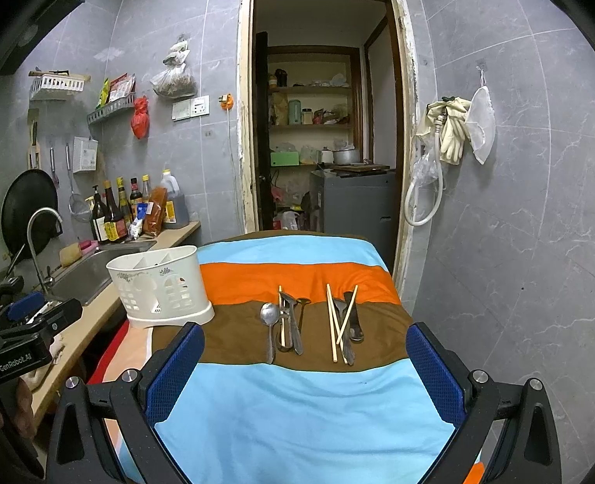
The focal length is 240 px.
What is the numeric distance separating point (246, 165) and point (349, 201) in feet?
2.168

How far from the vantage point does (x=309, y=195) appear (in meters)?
1.898

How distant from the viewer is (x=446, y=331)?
0.837 m

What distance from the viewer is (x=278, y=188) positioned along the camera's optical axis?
2.167 meters

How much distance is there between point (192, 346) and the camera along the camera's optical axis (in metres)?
0.091

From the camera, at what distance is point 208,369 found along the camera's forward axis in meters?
0.277

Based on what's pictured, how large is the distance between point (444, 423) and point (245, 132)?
1.041m

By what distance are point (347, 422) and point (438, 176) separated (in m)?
0.899

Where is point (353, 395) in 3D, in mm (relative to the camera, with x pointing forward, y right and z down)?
(237, 67, 183)

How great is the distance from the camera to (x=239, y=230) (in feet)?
3.367

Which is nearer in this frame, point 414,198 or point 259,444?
point 259,444

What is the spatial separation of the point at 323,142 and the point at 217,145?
4.949 ft

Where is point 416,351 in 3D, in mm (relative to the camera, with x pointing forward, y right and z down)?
(89, 54, 48)

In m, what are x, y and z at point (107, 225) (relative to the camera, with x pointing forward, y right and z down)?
(0.758, -0.786, -0.082)

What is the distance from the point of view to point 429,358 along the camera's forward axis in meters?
0.076

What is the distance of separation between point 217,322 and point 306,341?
16.2 centimetres

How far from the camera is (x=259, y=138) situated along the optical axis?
5.410ft

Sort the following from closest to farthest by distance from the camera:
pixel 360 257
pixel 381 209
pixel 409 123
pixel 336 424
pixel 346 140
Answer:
pixel 336 424 < pixel 360 257 < pixel 409 123 < pixel 381 209 < pixel 346 140

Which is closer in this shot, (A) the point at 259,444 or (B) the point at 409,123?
(A) the point at 259,444

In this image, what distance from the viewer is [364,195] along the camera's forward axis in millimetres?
1348

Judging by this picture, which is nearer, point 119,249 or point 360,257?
point 360,257

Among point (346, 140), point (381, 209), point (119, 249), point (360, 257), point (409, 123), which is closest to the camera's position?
point (360, 257)

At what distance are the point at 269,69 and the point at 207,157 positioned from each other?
1.637 m
